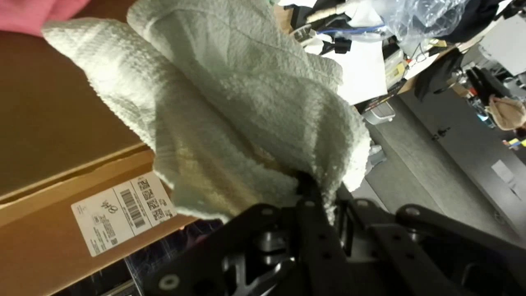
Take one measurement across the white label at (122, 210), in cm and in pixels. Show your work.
Actual span ≈ 9.9 cm
Edge pixels: (112, 187), (134, 236)
Apparent span = √((134 - 112)² + (236 - 187)²) = 54 px
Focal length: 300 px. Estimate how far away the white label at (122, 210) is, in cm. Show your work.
Depth = focal length × actual span / apparent span = 300 × 9.9 / 54 = 55.0 cm
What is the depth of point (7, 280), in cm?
45.9
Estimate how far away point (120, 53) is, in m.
0.15
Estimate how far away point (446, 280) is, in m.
0.08
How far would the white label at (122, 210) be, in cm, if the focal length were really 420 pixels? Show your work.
Depth = focal length × actual span / apparent span = 420 × 9.9 / 54 = 77.0 cm
